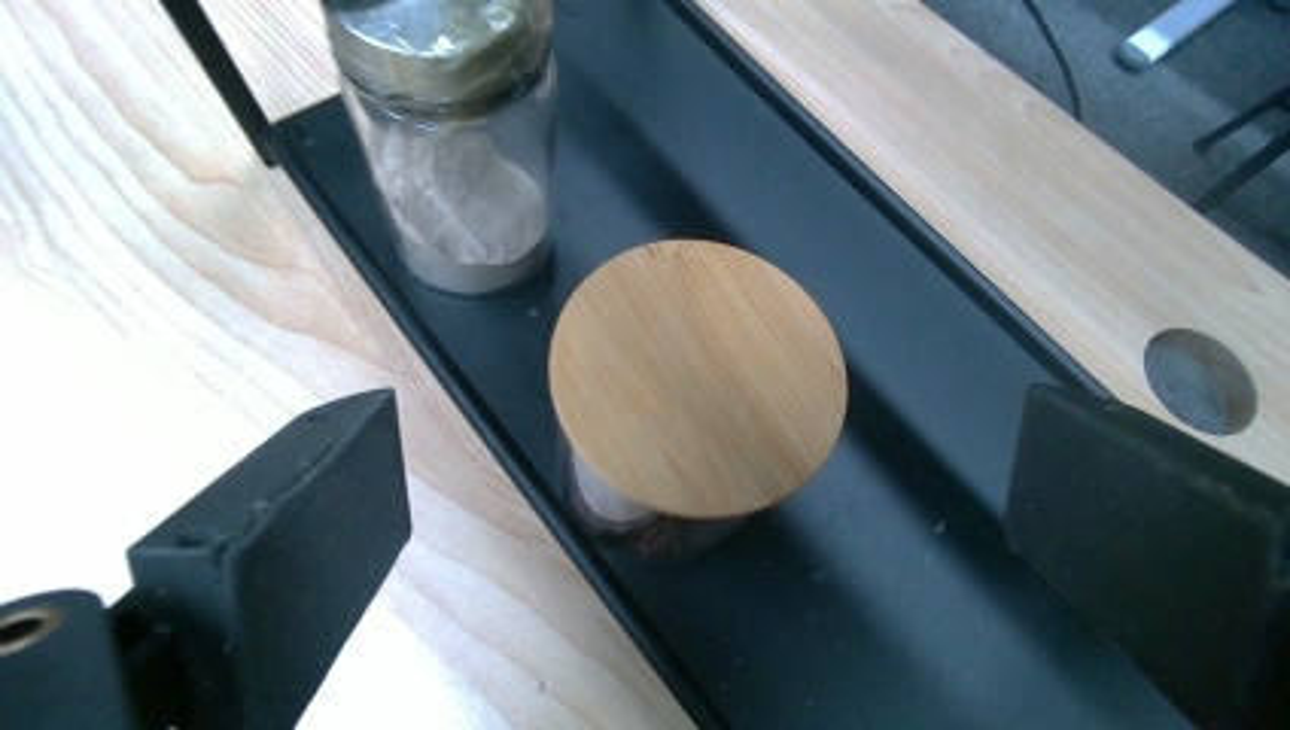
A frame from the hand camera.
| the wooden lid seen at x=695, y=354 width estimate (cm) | 6.6 |
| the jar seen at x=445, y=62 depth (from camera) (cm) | 15.2 |
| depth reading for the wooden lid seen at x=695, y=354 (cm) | 14.9 |
